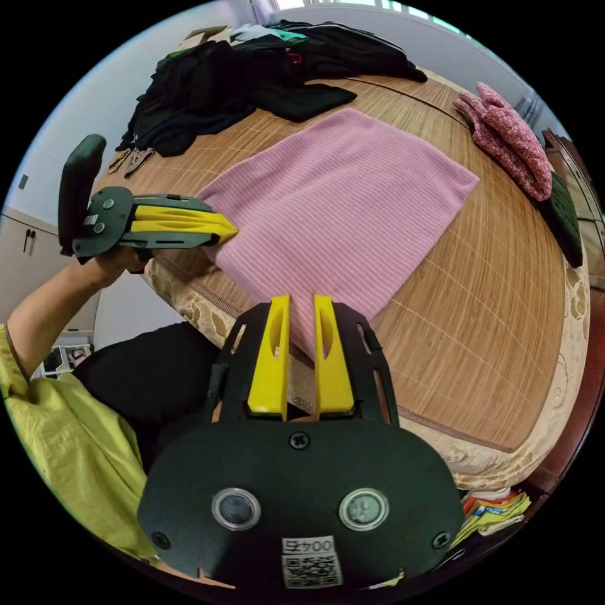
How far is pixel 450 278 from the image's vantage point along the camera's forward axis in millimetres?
236

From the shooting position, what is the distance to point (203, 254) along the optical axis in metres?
0.296

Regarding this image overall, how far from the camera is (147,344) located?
0.945ft

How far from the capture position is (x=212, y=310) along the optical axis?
0.290m

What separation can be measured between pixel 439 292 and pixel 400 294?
0.076 metres

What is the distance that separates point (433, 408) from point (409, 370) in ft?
0.309

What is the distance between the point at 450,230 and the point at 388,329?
0.232 meters

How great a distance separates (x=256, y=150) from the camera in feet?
1.047

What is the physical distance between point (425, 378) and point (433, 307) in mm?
114

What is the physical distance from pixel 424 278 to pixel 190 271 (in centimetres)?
42.0

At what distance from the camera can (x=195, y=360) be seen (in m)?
0.306

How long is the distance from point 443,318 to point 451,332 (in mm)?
29

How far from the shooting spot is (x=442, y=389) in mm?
221

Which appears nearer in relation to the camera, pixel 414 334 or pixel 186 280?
pixel 414 334

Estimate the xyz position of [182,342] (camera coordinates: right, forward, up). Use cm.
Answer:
(-24.1, 30.7, -7.2)

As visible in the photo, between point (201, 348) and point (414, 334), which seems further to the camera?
point (201, 348)

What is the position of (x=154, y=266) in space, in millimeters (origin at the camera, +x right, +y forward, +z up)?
(-350, 326, 95)

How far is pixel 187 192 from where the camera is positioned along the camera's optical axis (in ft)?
1.102

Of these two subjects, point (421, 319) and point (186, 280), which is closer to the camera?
point (421, 319)

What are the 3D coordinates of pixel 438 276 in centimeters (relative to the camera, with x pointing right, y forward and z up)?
(23.1, 23.9, 5.1)

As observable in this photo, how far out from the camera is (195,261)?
11.75 inches
